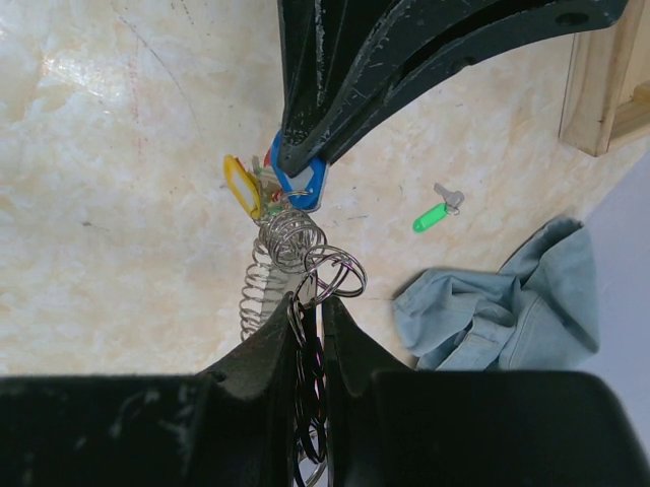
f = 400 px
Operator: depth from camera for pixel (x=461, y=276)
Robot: I'd estimate 0.556 metres.
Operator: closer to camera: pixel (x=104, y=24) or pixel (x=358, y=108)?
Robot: Closer: pixel (x=358, y=108)
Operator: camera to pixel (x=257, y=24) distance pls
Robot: About 0.294 metres from the camera.
